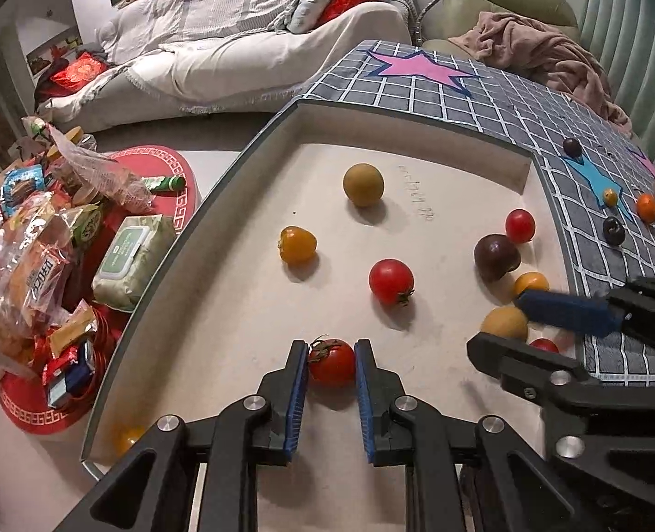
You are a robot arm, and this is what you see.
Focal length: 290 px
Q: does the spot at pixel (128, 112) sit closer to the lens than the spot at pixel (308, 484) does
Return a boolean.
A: false
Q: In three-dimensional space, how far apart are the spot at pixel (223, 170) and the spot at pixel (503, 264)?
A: The distance is about 1.157 m.
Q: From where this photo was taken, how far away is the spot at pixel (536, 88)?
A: Estimated at 0.396 m.
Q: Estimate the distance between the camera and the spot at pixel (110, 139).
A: Roughly 1.412 m from the viewpoint.
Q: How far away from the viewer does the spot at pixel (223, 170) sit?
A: 1.084 m from the camera.
